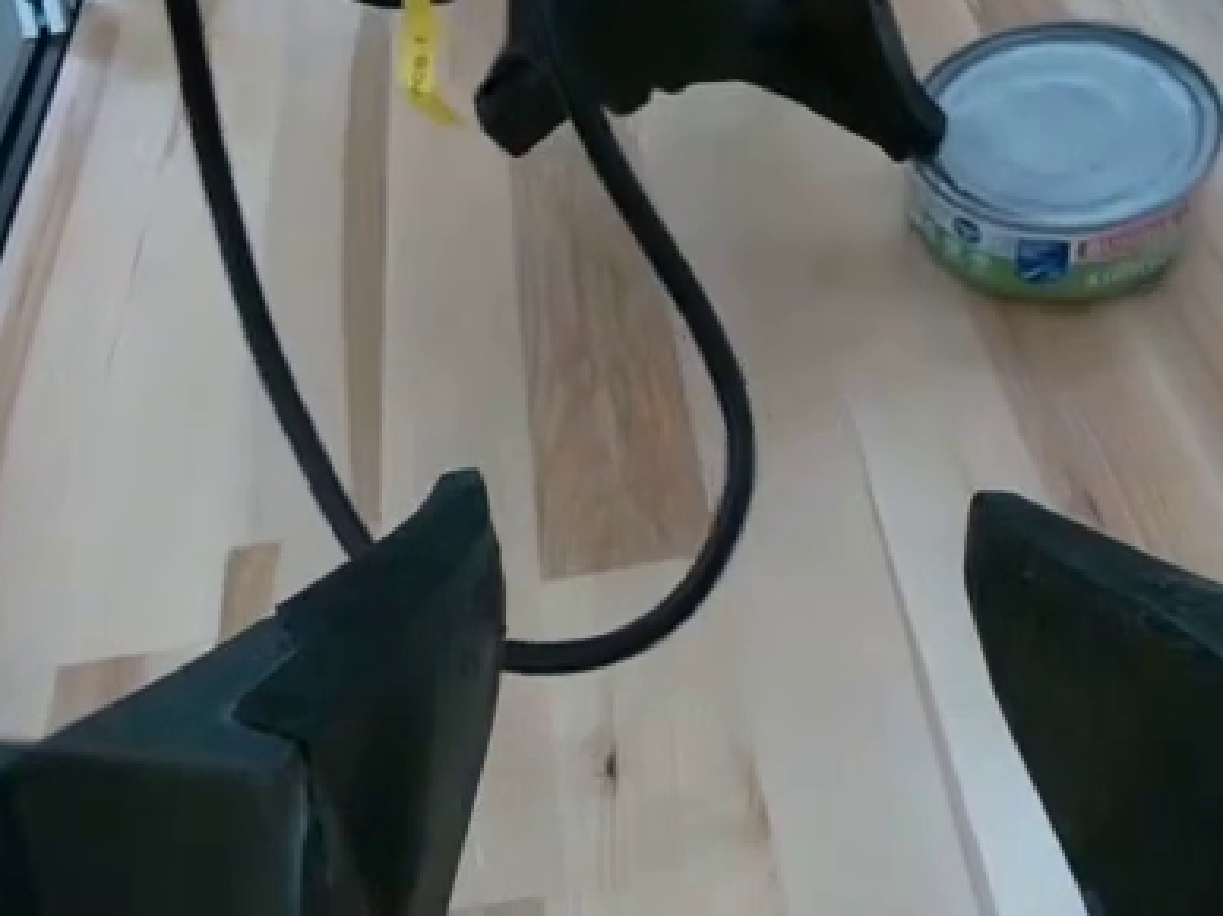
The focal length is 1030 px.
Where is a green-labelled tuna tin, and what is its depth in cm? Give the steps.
Location: (1053, 191)
Edge pixels: (942, 146), (1206, 179)
Apparent size = √((1206 − 942)² + (179 − 146)²) = 266 px
Real size ≈ 7.2 cm
Depth = focal length × real size ÷ apparent size = 1030 × 7.2 ÷ 266 = 27.9 cm
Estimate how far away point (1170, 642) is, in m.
0.07
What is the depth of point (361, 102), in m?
0.40
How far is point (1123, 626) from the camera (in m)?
0.08
